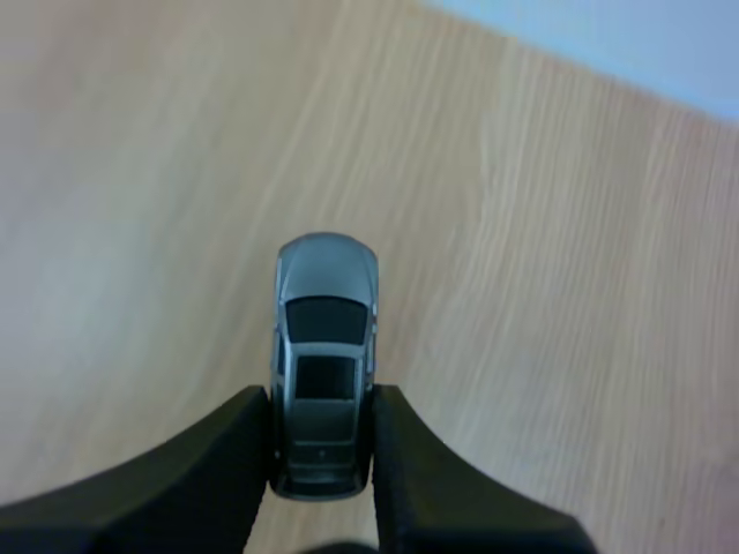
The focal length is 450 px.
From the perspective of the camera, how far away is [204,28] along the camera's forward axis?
206mm

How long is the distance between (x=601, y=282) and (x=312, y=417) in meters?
0.16

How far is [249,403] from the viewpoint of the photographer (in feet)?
0.34

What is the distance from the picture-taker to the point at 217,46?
0.672ft

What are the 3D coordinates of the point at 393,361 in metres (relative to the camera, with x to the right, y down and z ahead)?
(0.009, 0.033, 0.183)

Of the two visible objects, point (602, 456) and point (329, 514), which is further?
point (602, 456)

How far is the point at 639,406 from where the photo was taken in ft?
0.64

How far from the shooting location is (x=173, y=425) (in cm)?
16.7

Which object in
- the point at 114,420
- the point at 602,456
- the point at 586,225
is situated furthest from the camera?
the point at 586,225

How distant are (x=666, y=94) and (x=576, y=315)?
0.14 metres

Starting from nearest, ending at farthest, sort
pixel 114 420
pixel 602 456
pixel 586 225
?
pixel 114 420 < pixel 602 456 < pixel 586 225

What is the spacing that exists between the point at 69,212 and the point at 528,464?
0.697 ft

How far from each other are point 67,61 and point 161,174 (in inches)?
2.66

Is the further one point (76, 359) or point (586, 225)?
point (586, 225)

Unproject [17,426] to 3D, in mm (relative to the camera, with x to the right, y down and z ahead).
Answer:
(-128, 52, 160)

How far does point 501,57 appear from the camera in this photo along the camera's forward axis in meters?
0.23

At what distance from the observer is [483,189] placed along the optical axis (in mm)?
207

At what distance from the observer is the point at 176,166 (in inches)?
7.45

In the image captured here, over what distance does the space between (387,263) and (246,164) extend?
75 millimetres

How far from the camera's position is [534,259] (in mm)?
202

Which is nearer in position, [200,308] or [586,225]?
[200,308]

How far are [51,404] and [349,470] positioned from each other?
12.5 cm

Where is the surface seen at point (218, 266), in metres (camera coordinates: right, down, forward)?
(-0.063, -0.006, 0.182)
